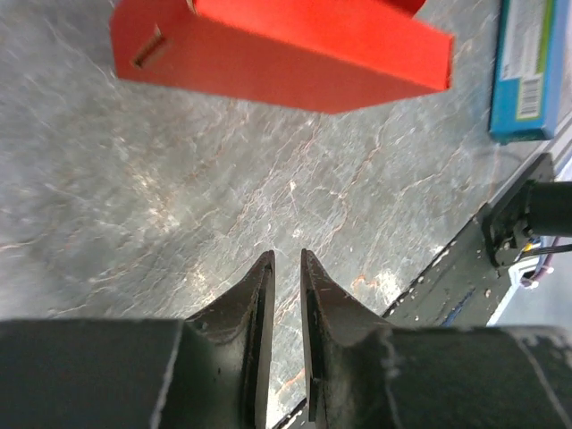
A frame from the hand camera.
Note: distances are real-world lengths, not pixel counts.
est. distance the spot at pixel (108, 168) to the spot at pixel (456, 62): 31.0 cm
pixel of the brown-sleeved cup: no brown-sleeved cup in this image
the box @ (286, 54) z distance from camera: 11.9 cm
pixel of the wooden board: not found
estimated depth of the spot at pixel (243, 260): 18.9 cm
